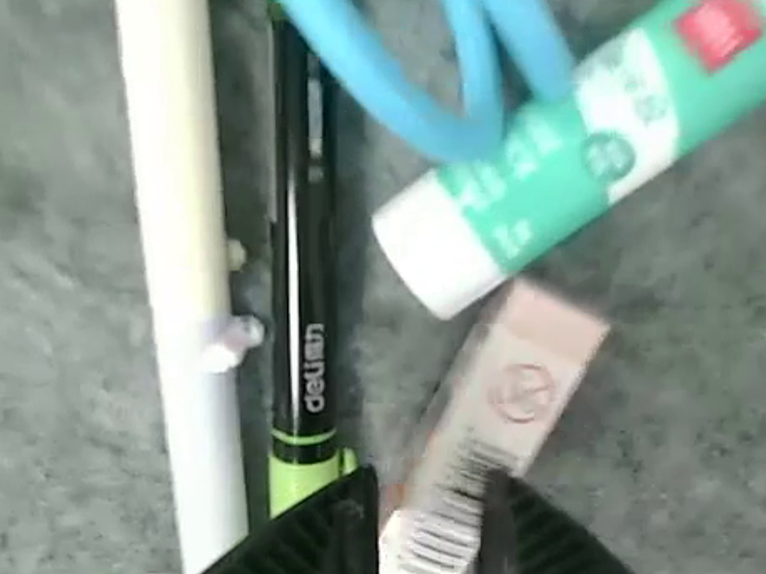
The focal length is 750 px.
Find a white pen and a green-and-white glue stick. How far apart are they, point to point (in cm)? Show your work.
White pen: at (181, 277), depth ≈ 12.2 cm
Green-and-white glue stick: at (628, 117), depth ≈ 10.8 cm
Gap across the image ≈ 7.2 cm
Depth gap = 12.2 - 10.8 = 1.4 cm
Total distance = √(gap across the image² + depth gap²) = √(7.2² + 1.4²) = 7.3 cm
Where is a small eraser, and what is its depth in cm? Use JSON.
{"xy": [503, 402], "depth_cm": 12.1}
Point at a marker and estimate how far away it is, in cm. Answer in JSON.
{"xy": [302, 311], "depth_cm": 12.5}
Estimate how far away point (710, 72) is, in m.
0.11
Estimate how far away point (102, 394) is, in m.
0.14
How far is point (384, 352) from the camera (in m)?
0.14
